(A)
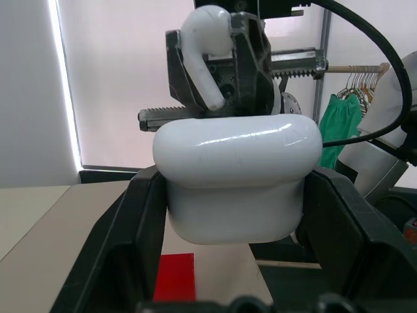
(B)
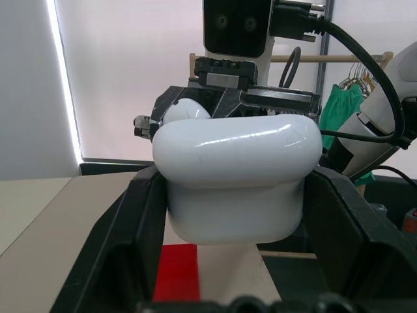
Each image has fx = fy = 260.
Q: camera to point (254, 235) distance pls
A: around 3.7 inches
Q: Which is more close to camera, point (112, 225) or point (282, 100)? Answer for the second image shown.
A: point (112, 225)
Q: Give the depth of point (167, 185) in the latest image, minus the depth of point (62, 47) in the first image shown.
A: -38.0 inches
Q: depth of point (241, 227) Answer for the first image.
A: around 3.6 inches
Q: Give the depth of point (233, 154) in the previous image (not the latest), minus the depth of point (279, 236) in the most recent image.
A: -0.8 inches
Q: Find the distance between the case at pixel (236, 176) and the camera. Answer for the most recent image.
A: around 3.1 inches
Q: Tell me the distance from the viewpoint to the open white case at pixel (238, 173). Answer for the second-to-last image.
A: around 3.0 inches
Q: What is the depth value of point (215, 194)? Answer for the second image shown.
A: around 3.5 inches
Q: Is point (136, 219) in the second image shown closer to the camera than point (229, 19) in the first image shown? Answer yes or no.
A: yes
